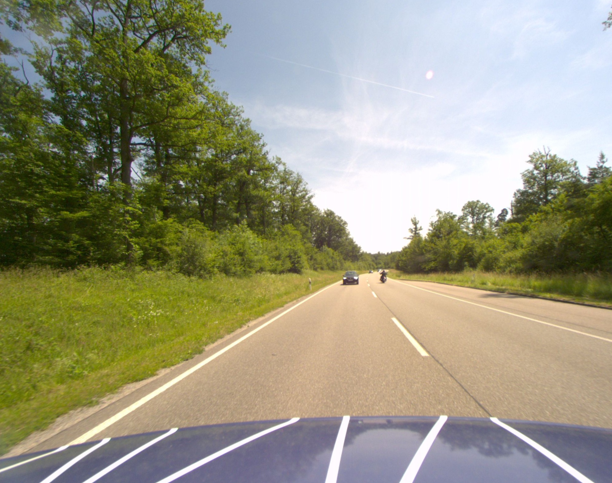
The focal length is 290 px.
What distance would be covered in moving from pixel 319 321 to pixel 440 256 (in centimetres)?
3872

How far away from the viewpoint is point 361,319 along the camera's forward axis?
9435mm

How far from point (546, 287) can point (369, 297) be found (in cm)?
1083

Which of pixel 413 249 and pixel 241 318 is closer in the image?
pixel 241 318

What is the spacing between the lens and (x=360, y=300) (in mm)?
15212

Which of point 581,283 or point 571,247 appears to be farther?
point 571,247

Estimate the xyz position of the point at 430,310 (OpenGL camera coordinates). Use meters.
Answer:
(4.93, -2.69, -10.50)

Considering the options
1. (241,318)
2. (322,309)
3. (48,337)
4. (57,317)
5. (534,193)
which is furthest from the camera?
(534,193)

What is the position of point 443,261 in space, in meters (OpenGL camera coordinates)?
(22.62, -3.25, -44.06)

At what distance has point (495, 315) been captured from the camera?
28.2 ft

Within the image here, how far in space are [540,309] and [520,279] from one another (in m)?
12.5

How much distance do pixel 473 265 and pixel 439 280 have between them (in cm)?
1360

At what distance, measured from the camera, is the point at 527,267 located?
2243 cm

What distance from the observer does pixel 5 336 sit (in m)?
7.33

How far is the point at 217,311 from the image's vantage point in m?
14.2

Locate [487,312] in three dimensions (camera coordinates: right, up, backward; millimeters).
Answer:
(6592, -2550, -9333)

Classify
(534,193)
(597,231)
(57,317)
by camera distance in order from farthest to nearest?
(534,193)
(597,231)
(57,317)

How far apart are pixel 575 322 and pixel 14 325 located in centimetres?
1429

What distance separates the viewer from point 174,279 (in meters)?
17.8

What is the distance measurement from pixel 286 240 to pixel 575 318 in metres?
42.4

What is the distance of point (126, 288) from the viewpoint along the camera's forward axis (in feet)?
44.5

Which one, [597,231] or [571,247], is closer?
[597,231]

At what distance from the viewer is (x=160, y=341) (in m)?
8.42
